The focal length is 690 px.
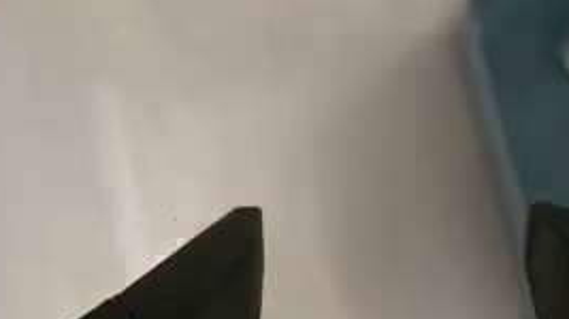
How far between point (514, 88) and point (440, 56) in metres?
0.04

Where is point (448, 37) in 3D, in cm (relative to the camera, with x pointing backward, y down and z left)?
(-31.2, -5.7, -7.6)

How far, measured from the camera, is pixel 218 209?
301 mm

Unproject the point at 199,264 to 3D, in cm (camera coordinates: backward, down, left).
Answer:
(-8.5, 1.2, 1.0)

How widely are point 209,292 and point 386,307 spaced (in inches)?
8.99

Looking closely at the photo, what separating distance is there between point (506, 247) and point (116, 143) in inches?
6.88

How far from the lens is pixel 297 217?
0.985ft

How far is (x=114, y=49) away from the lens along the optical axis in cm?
31.2

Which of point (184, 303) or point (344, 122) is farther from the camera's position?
point (344, 122)

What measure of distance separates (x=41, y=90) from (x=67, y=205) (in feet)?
0.17

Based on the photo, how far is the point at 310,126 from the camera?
0.31 meters

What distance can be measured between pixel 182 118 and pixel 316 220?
2.89 inches

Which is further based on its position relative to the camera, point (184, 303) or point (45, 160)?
point (45, 160)

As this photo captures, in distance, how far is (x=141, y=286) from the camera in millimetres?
79

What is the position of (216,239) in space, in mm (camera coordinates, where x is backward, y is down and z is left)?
(-94, 10, 9)

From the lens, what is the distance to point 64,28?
1.029ft

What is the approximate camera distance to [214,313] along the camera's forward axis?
0.256 feet

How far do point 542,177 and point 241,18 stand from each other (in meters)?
0.15

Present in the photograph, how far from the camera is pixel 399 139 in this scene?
1.002 ft

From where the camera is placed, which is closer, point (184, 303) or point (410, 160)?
point (184, 303)

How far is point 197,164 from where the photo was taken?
11.97 inches
